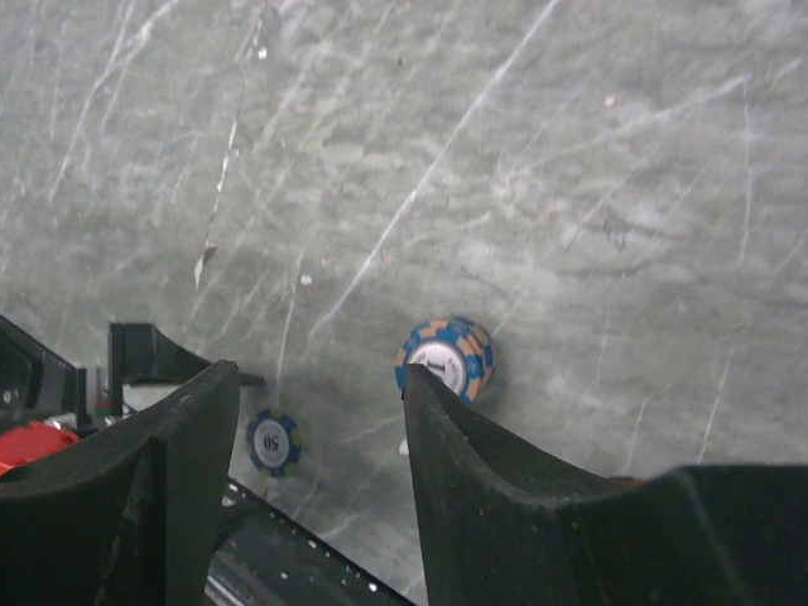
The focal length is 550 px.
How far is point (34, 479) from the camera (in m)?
0.068
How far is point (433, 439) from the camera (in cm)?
9.5
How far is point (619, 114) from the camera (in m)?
0.225
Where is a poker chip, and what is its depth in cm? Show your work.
Location: (275, 445)
Edges: (273, 409), (273, 476)
Size in pixels = 476 - 409 = 67 px
True size ≈ 3.9 cm
Distance from the camera = focal length × true size / size in pixels = 550 × 3.9 / 67 = 32.0 cm
